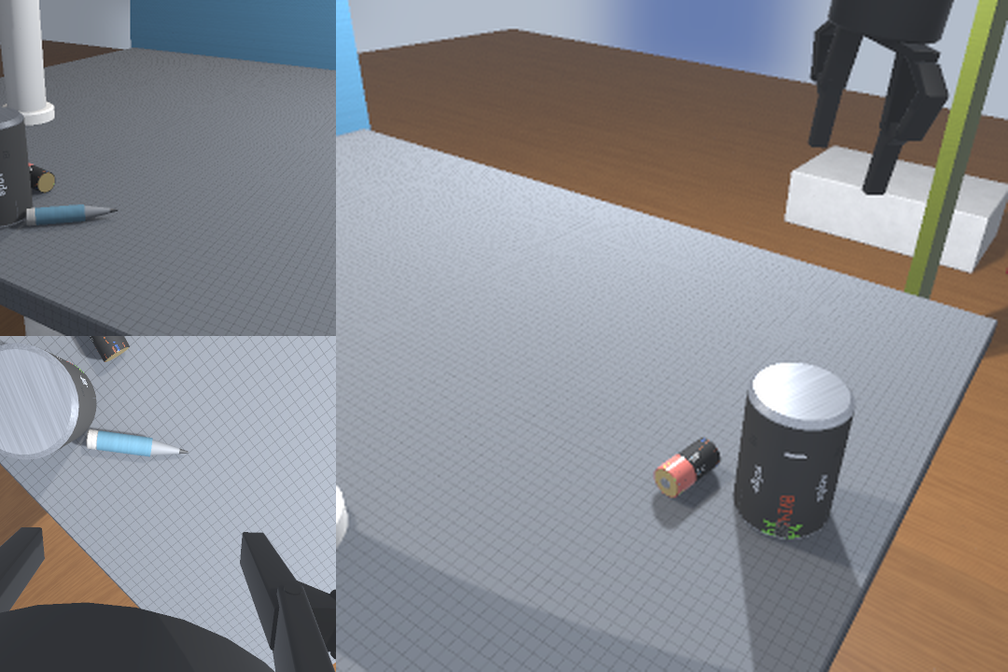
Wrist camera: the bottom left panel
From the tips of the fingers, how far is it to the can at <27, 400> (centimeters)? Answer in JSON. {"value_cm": 15.6}
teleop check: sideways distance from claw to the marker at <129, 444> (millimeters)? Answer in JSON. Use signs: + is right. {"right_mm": -27}
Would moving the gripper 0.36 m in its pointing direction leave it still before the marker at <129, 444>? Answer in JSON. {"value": false}
